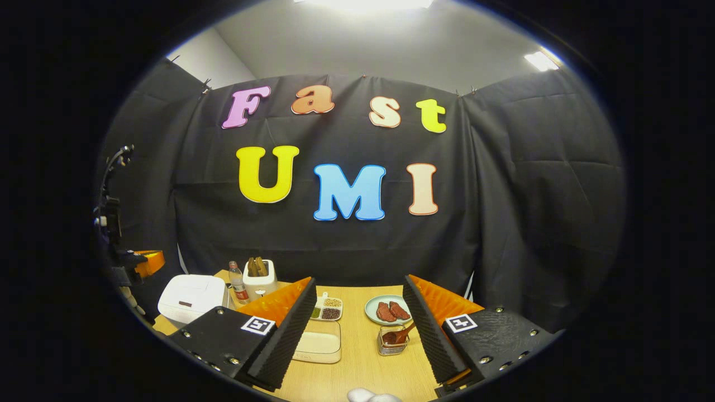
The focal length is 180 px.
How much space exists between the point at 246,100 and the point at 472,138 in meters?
1.42

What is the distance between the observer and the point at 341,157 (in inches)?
33.18

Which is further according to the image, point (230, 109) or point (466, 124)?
point (466, 124)

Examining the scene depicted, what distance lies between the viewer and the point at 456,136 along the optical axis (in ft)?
3.08

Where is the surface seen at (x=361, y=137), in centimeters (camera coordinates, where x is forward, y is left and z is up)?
(86.0, -1.3, 38.8)

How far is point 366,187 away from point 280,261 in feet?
1.96

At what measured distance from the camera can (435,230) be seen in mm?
885

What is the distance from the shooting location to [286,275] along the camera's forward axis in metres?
0.80

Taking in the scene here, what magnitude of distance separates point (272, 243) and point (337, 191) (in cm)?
42.8

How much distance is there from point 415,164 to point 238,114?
3.433 feet

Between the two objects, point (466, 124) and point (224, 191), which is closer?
point (224, 191)

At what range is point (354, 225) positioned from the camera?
2.809 ft

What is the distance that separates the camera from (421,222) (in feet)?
2.91

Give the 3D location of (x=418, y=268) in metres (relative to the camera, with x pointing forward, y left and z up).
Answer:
(0.875, -0.322, -0.386)

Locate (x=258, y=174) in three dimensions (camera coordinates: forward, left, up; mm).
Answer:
(764, 481, 166)

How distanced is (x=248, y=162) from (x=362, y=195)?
603 millimetres

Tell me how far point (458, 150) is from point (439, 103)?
1.361ft

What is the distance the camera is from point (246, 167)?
746 millimetres

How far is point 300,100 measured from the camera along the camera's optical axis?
0.80 meters

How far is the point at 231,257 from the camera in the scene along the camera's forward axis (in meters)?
0.75

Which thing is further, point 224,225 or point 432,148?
point 432,148
